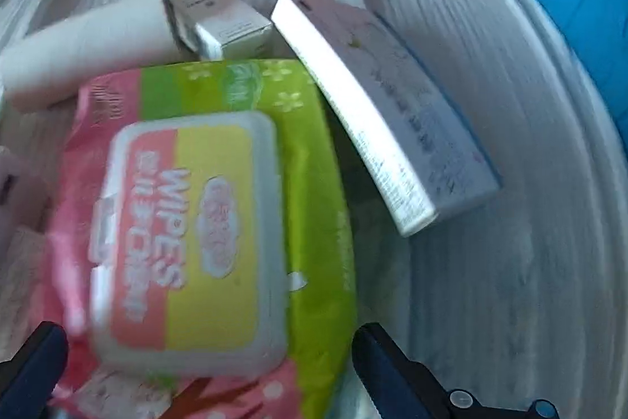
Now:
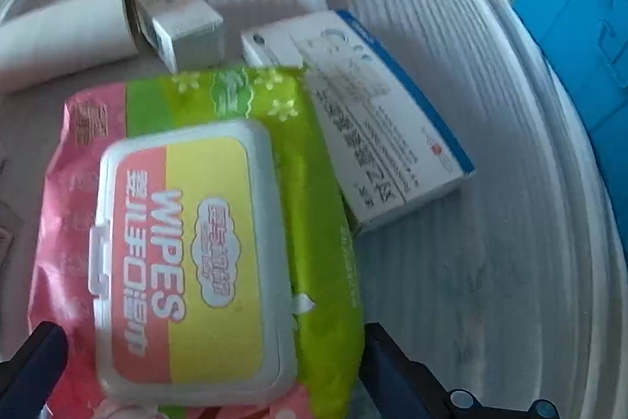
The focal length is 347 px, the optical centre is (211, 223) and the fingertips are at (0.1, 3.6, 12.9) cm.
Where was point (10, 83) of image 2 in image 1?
[47, 96]
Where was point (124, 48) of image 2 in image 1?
[169, 54]
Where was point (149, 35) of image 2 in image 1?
[189, 39]
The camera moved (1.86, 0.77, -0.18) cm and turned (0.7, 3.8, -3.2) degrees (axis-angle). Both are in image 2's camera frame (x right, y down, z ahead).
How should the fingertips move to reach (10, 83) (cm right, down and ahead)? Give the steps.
Same point in image 1: (47, 96)
Lens distortion: too large to triangulate
Depth by eye ≈ 16.6 cm
Right of the camera ≈ -11.8 cm
Down from the camera ≈ -8.2 cm
From the fingertips = (right, down, depth) - fingertips = (-11.8, -8.2, 16.6) - (0.1, 3.6, 12.9) = (-11.9, -11.8, 3.7) cm
If I closed now, would that point be between the fingertips? no
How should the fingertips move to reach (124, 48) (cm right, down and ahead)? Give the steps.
Same point in image 1: (169, 54)
Lens distortion: too large to triangulate
Depth by eye ≈ 16.5 cm
Right of the camera ≈ -4.6 cm
Down from the camera ≈ -9.4 cm
From the fingertips = (right, down, depth) - fingertips = (-4.6, -9.4, 16.5) - (0.1, 3.6, 12.9) = (-4.7, -13.0, 3.6) cm
If I closed now, would that point be between the fingertips? no
